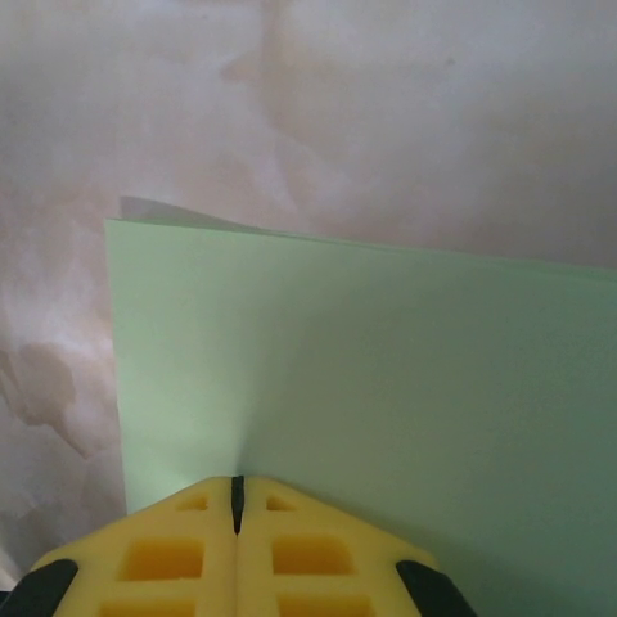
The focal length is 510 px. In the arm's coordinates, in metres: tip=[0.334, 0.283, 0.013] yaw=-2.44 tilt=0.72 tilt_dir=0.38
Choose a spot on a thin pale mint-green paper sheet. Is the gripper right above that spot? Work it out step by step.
Thin pale mint-green paper sheet: at (455, 397)
Going straight down, the gripper lands at: (247, 499)
Error right in the picture ≈ 0.036 m
Error up in the picture ≈ 0.030 m
Picture right, in the arm's axes = (cos(yaw), sin(yaw)) = (cos(-2.44), sin(-2.44)) = (-0.764, -0.645)
Picture up, in the arm's axes = (-sin(yaw), cos(yaw)) = (0.645, -0.764)
Move = error right · picture right + error up · picture up = 0.036 · (-0.764, -0.645) + 0.030 · (0.645, -0.764) = (-0.008, -0.046) m
Goal = tip + move = (0.334, 0.283) + (-0.008, -0.046) = (0.326, 0.237) m
Length of the move = √((-0.008)² + (-0.046)²) = 0.047 m
Lined up (within 0.02 m)? 0.047 ≥ 0.02, so no
